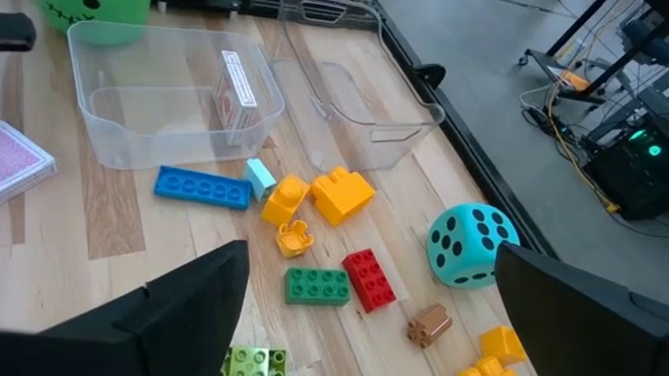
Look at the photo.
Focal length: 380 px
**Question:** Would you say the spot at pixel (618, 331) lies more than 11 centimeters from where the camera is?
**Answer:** no

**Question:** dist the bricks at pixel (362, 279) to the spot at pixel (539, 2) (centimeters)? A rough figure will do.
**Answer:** 578

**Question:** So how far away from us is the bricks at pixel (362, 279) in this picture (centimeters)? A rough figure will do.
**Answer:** 41

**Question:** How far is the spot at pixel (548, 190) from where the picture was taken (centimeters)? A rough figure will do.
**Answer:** 250

